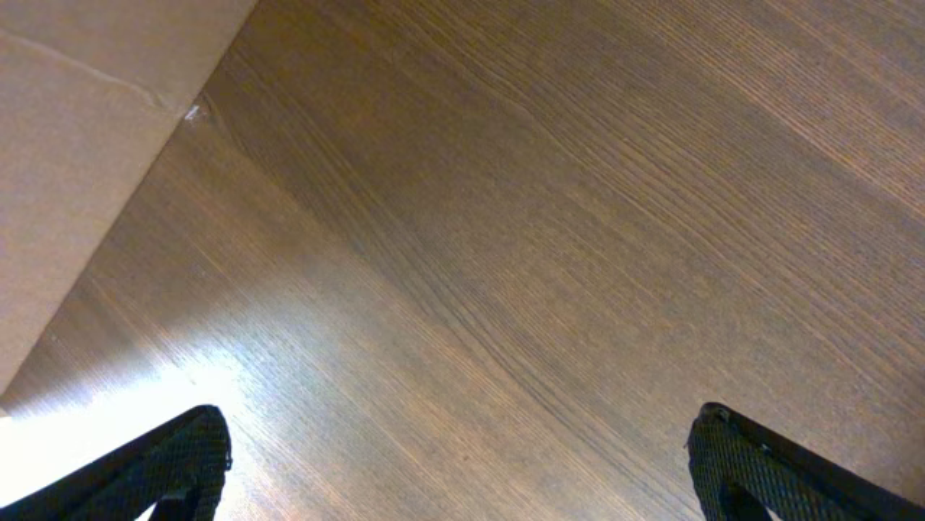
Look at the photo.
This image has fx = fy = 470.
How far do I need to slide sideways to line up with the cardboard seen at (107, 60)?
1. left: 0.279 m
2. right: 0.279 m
1
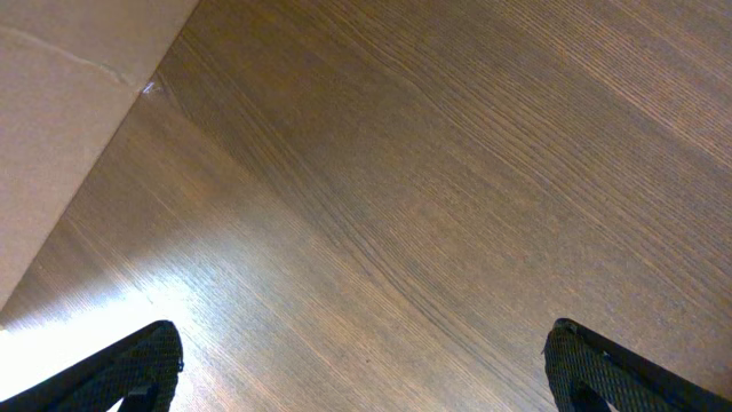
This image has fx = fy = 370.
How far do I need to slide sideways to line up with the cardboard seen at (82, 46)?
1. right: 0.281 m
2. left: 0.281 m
2
